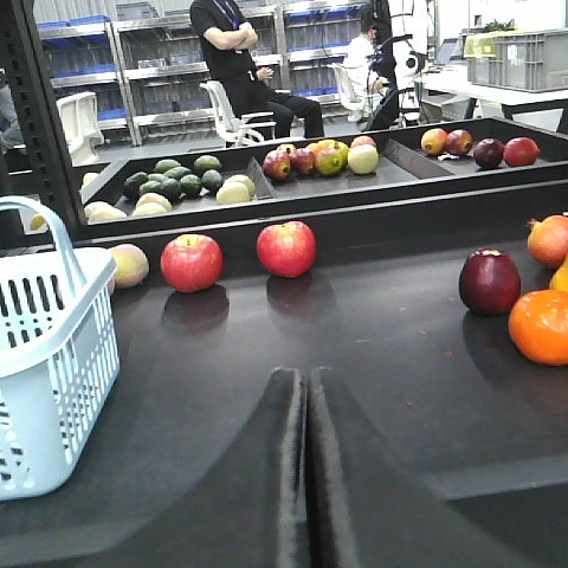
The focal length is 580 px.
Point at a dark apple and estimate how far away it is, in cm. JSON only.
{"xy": [489, 277], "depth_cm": 71.0}
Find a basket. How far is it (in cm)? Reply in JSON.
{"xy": [24, 366], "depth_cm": 45.2}
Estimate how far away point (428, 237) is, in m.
1.06
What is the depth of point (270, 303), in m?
0.86
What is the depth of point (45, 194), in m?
1.00
